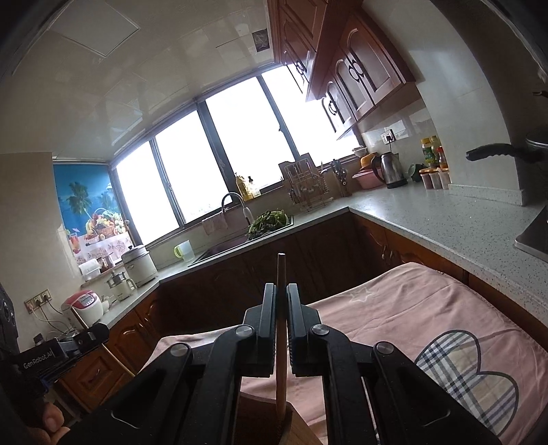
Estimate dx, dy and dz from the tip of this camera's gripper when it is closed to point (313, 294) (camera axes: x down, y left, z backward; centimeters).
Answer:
(35.5, -23.1, -120.9)

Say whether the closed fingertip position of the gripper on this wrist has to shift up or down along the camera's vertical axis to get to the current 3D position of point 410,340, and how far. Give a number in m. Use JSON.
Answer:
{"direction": "down", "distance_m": 0.133}

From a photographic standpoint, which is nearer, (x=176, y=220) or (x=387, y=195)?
(x=387, y=195)

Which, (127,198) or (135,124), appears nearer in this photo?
(135,124)

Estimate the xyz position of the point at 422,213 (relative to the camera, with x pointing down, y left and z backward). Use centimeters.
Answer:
(-7.3, -48.4, -59.1)

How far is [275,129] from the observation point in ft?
6.057

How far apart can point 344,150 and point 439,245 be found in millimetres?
1668

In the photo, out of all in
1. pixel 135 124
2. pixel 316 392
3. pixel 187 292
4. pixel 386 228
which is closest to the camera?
pixel 316 392

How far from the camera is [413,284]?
0.379 metres

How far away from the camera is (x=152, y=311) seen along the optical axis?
1196 millimetres

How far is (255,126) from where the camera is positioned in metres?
1.852

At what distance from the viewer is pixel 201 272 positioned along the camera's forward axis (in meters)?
1.342

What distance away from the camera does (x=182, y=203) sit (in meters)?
2.048

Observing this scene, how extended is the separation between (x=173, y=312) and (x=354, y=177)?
1757 mm

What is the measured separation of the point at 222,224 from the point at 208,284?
24.76 inches

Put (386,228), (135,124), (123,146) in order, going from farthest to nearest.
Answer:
1. (123,146)
2. (135,124)
3. (386,228)

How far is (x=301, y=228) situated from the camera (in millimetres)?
1238

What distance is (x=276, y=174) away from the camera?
1.917 m

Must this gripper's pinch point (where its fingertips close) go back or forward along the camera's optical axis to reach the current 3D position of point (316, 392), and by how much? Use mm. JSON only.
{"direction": "forward", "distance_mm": 123}

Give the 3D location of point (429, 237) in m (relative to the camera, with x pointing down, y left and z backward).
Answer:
(0.007, -0.379, -0.433)

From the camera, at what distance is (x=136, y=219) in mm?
2097

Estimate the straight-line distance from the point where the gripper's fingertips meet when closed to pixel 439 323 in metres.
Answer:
0.308

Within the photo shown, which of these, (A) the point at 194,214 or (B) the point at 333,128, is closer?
(B) the point at 333,128

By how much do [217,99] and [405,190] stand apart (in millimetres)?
1940

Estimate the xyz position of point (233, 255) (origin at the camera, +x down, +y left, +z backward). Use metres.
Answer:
(0.131, 0.285, -1.302)

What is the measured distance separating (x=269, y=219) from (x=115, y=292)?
1314 mm

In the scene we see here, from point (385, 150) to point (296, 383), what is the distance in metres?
1.684
